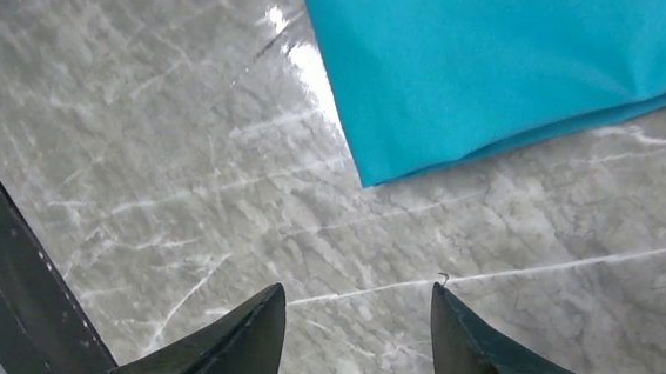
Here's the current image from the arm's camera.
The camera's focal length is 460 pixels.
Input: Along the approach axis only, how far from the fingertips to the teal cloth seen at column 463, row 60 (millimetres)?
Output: 97 mm
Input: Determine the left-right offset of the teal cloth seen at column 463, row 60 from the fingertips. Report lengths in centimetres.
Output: right: 4.2 cm
